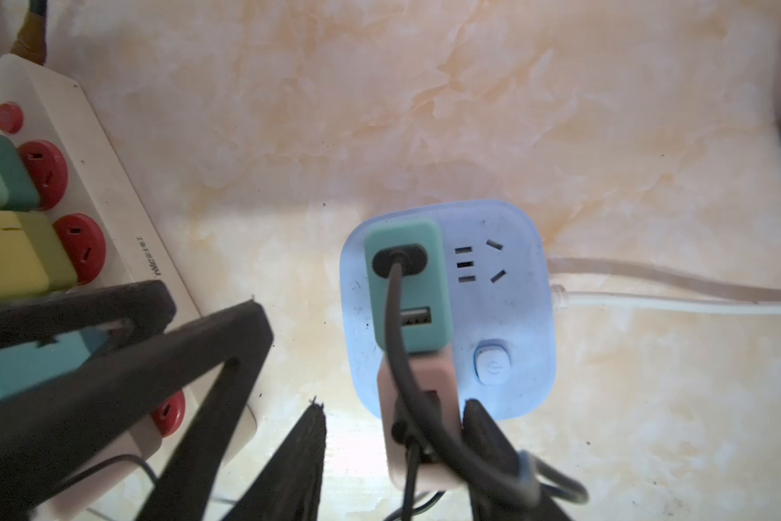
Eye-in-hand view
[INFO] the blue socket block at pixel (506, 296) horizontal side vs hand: right
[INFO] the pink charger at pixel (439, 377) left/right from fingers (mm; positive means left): -14
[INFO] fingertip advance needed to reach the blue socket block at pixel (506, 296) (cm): 5.1
